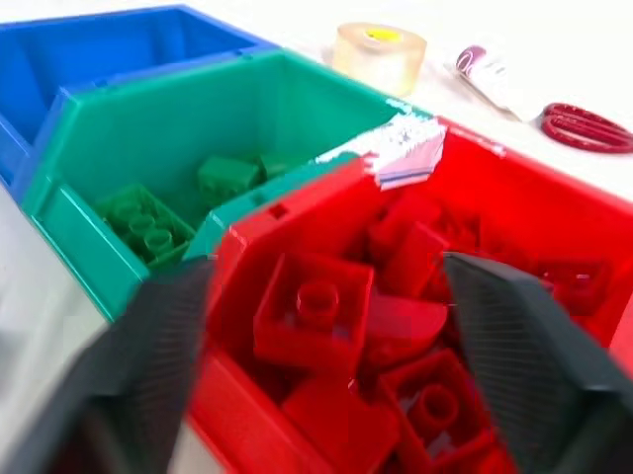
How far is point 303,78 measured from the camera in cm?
26.2

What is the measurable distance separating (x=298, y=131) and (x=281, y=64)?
1.84 inches

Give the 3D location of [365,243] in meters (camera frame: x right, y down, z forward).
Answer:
(0.028, 0.004, 0.198)

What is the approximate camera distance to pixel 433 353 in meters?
0.158

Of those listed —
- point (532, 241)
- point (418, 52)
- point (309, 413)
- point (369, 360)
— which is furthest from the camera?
point (418, 52)

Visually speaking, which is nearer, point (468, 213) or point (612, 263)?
point (612, 263)

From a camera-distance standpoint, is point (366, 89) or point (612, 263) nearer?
point (612, 263)

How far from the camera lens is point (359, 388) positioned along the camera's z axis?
0.144 metres

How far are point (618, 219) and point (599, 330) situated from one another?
2.51 inches

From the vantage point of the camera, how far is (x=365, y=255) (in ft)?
0.652

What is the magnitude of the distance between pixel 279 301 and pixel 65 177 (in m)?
0.131

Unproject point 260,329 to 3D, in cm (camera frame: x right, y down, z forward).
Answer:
(-1.7, 3.1, 13.0)

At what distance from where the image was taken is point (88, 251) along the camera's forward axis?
0.543 feet

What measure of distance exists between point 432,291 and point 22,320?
196 mm

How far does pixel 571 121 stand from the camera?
414mm

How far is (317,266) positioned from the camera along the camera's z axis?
0.491ft

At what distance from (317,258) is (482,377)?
0.080 m

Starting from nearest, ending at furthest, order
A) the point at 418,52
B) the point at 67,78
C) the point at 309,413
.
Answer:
the point at 309,413, the point at 67,78, the point at 418,52

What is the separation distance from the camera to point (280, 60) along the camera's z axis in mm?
263

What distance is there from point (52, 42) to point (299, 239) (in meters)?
0.251

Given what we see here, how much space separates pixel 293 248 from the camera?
152mm

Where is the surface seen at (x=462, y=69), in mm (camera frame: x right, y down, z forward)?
(186, -204, 477)
